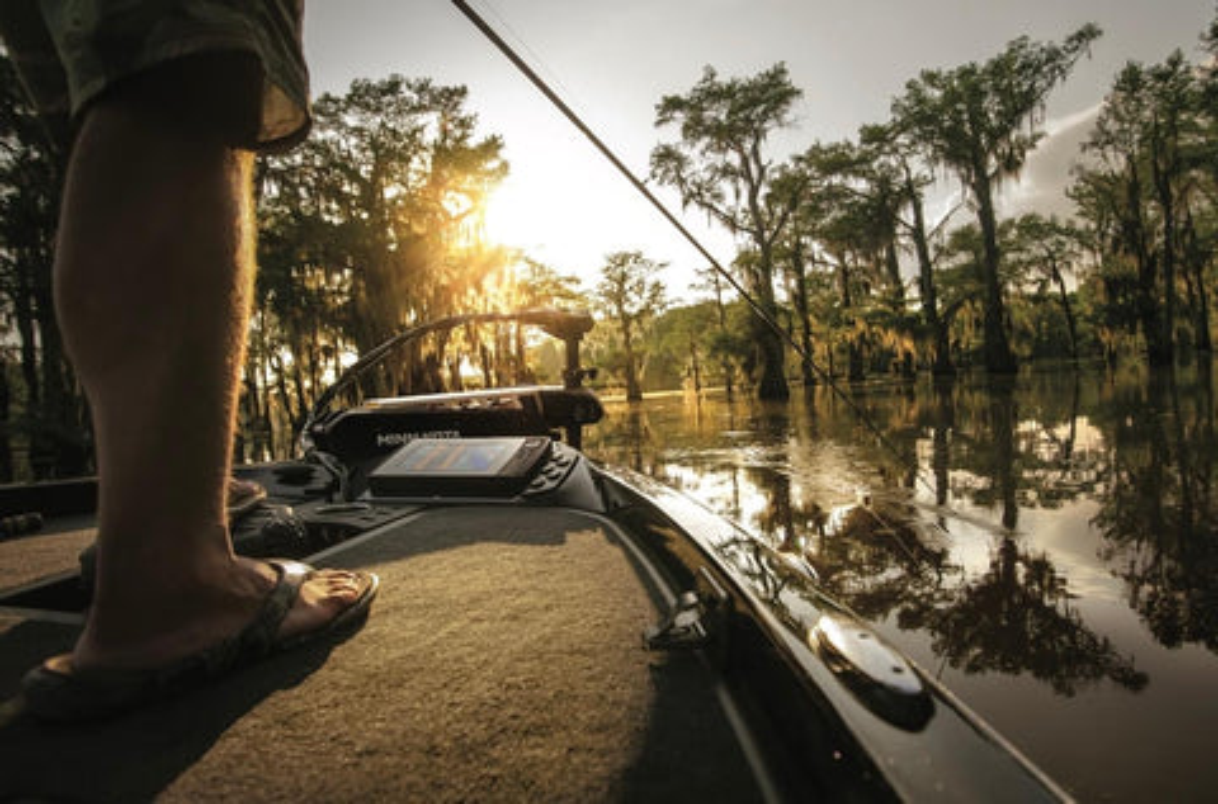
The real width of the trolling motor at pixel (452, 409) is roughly 258 mm.
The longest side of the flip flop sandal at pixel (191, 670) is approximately 257 mm.
